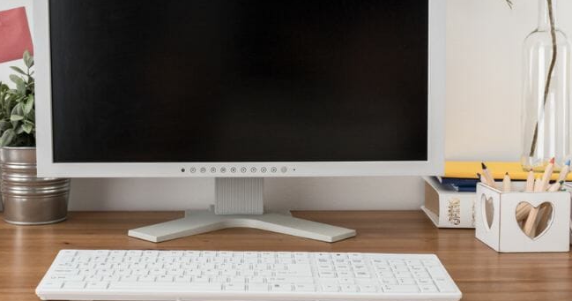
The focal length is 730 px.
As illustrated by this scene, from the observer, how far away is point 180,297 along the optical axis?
829 millimetres

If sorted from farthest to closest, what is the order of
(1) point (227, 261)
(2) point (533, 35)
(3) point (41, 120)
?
(2) point (533, 35) > (3) point (41, 120) > (1) point (227, 261)

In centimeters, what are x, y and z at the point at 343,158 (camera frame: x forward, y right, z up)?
(117, 9, -1)

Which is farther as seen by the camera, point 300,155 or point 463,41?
point 463,41

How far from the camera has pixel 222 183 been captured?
1.25m

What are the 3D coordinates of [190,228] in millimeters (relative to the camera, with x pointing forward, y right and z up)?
(1160, -153, -124)

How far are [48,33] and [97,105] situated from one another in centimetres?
14

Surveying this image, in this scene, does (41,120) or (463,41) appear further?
(463,41)

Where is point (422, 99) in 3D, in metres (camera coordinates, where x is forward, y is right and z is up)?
(1.18, 0.21, 0.08)

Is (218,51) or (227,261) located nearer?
(227,261)

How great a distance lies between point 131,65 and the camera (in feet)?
3.73

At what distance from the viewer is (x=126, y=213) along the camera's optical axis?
52.9 inches

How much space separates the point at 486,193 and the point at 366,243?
0.20m

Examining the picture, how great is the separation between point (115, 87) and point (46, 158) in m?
0.16

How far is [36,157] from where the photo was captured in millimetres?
1161

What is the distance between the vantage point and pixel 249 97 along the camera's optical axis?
1.15 m

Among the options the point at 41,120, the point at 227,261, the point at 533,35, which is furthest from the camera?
the point at 533,35

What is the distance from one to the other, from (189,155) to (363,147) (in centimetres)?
28

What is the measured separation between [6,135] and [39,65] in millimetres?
159

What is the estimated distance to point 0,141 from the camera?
3.93ft

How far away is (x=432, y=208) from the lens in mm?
1309

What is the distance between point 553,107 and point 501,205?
0.33m

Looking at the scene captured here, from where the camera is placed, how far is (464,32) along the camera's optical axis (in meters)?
1.40
